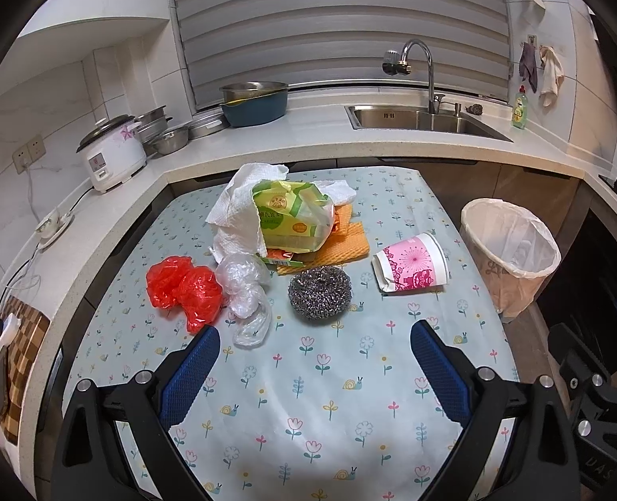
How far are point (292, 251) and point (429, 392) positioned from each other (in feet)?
0.80

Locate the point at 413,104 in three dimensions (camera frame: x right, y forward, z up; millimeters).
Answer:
(484, 925, 685)

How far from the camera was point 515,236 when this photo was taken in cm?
45.5

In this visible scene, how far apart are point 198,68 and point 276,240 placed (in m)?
1.15

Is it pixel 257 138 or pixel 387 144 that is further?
pixel 257 138

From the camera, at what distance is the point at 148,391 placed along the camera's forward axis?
6.0cm

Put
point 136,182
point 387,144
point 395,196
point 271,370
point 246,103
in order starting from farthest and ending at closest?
point 246,103, point 136,182, point 387,144, point 395,196, point 271,370

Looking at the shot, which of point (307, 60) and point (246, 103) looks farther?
point (307, 60)

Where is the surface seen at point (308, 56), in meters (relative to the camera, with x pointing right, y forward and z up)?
(-0.006, 0.859, 0.876)

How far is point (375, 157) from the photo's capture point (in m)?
0.58

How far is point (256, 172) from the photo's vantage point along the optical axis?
0.33 metres

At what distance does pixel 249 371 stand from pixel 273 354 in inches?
1.40

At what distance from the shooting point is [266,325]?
0.949ft

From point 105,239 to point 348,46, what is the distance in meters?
1.16

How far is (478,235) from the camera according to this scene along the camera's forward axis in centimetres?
51.7

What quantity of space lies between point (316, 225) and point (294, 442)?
252 mm

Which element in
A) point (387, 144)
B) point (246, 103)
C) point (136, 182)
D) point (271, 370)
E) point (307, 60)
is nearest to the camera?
point (271, 370)

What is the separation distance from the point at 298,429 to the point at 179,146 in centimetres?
96.7

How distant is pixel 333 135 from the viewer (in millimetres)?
610

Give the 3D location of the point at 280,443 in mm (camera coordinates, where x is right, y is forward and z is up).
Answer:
(-29, 186, -189)

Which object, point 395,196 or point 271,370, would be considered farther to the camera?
point 395,196

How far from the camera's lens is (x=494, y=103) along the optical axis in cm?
82.9

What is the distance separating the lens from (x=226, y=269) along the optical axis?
0.30 meters
